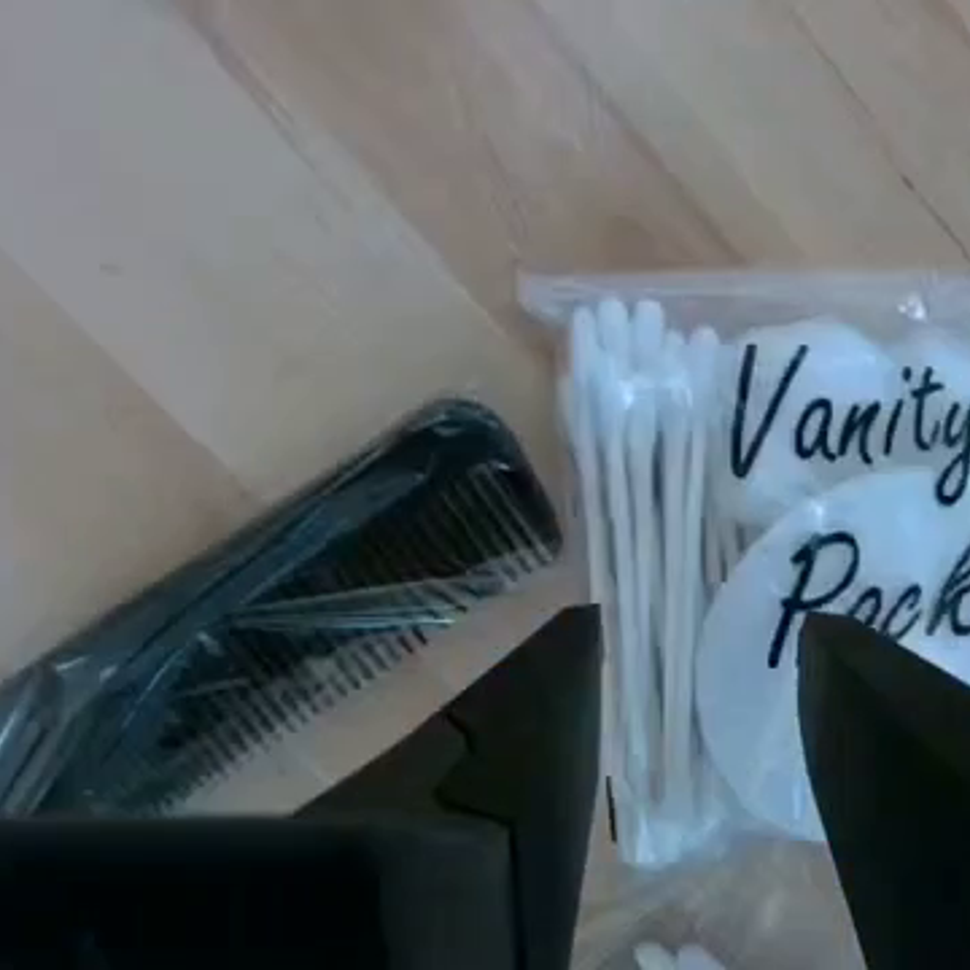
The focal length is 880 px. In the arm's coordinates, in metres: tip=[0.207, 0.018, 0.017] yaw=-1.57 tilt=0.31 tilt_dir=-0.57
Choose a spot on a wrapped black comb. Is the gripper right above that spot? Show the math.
Wrapped black comb: at (268, 634)
Where the gripper would land: (659, 595)
Gap right in the picture ≈ -0.057 m
Gap up in the picture ≈ -0.005 m
Picture right, in the arm's axes = (cos(yaw), sin(yaw)) = (cos(-1.57), sin(-1.57)) = (0.001, -1.000)
Picture up, in the arm's axes = (-sin(yaw), cos(yaw)) = (1.000, 0.001)
Move = gap right * picture right + gap up * picture up = -0.057 * (0.001, -1.000) + (-0.005) * (1.000, 0.001) = (-0.005, 0.057) m
Goal = tip + move = (0.207, 0.018) + (-0.005, 0.057) = (0.202, 0.075) m
Distance to move = sqrt((-0.005)^2 + 0.057^2) = 0.057 m
Lined up (within 0.02 m)? 0.057 >= 0.02, so no
